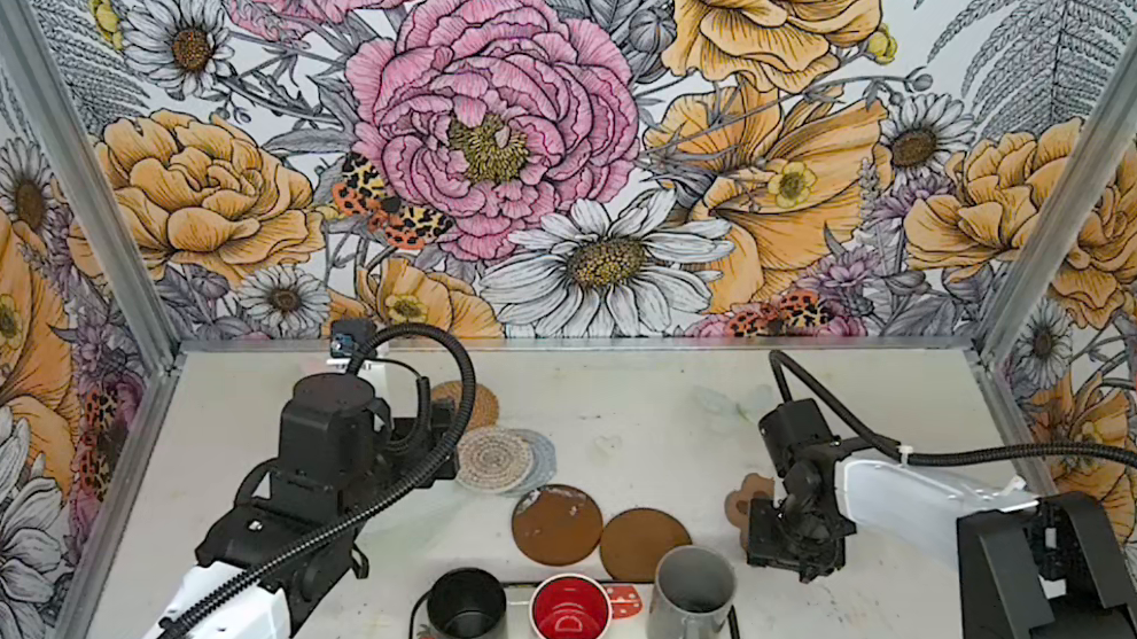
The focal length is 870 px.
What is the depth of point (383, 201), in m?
1.11
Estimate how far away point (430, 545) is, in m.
1.03
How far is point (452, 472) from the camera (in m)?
0.75
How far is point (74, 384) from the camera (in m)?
1.06
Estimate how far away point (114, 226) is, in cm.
110.6
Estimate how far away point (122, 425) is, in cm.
118.7
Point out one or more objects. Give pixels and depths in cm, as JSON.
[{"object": "plain brown wooden coaster", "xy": [633, 542], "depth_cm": 103.2}, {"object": "scratched dark brown wooden coaster", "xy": [558, 524], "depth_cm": 104.1}, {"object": "grey-blue braided rope coaster", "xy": [544, 449], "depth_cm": 112.2}, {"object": "black mug", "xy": [468, 610], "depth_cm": 94.9}, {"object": "grey mug", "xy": [693, 587], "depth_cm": 88.7}, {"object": "red interior white mug", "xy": [569, 615], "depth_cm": 95.2}]
